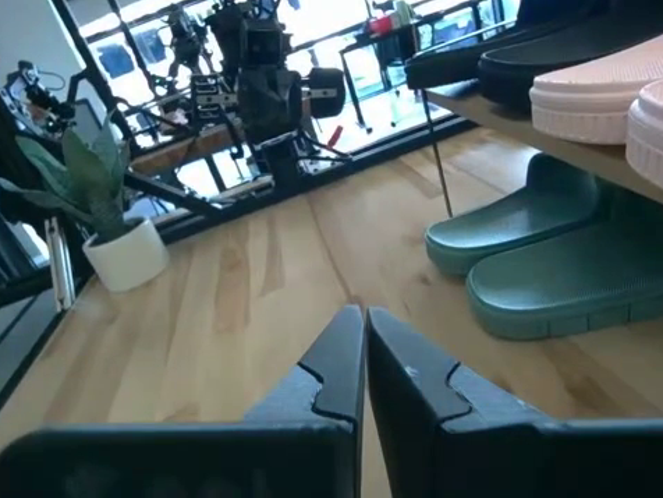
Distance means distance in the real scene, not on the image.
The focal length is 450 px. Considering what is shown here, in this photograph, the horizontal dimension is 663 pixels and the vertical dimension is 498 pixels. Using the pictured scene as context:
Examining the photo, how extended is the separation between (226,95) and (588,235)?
1.360 ft

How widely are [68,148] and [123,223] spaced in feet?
0.387

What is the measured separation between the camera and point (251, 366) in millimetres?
372

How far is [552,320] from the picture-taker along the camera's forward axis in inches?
11.64

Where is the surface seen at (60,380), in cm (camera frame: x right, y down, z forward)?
(-27.3, 13.2, 45.1)

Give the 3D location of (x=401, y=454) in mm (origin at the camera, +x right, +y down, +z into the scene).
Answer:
(12, 35, 78)

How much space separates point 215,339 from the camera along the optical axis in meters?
0.426

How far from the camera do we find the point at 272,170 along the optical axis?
730mm

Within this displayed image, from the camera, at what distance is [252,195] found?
2.428 ft

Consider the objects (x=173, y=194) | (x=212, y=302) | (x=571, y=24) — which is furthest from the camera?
(x=173, y=194)

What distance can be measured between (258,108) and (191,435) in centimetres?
53.0

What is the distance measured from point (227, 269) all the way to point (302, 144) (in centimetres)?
27.4

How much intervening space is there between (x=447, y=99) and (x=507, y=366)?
20.3 centimetres

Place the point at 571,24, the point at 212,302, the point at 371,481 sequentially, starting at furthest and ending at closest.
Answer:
the point at 212,302
the point at 571,24
the point at 371,481

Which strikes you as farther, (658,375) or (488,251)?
(488,251)

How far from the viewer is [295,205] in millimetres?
700

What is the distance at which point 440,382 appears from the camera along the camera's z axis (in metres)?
0.069

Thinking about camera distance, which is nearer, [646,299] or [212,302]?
[646,299]

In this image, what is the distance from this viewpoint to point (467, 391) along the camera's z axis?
0.066 metres

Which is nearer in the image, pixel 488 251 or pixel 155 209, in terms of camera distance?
pixel 488 251

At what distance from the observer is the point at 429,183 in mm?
607

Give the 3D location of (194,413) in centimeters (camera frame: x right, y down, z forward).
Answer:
(-10.4, 12.5, 34.2)

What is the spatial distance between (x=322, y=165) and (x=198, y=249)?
248 millimetres
